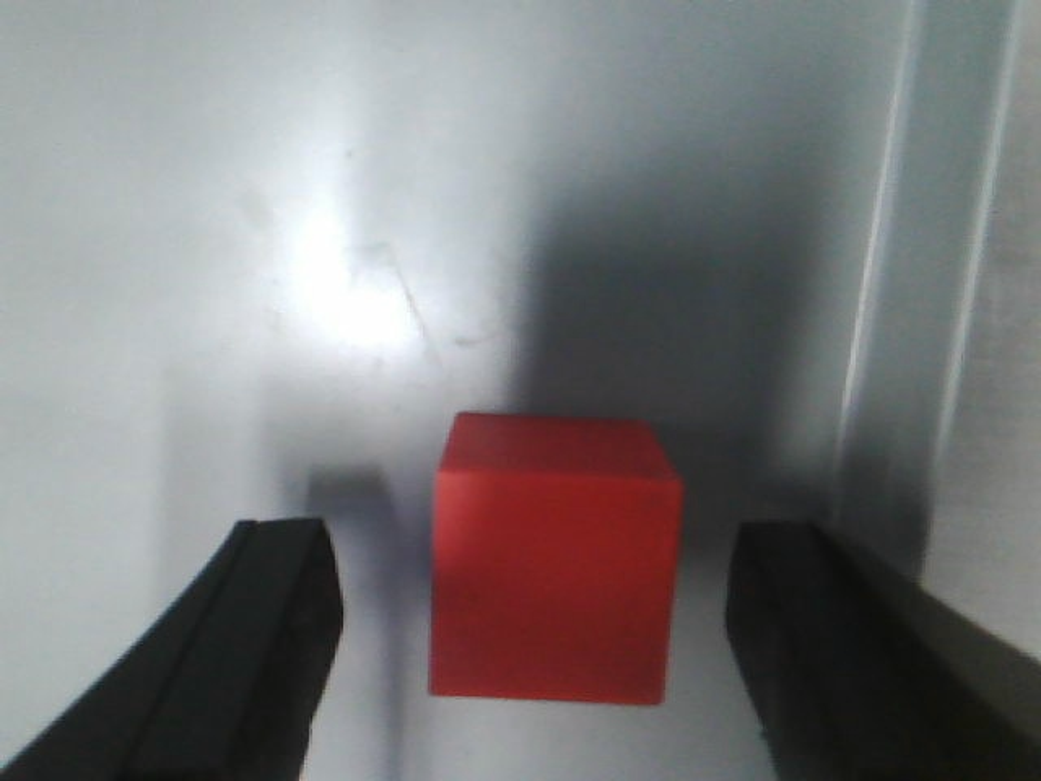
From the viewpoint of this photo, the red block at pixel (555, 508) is 12.1 centimeters away.
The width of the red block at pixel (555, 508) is 3.7 centimeters.
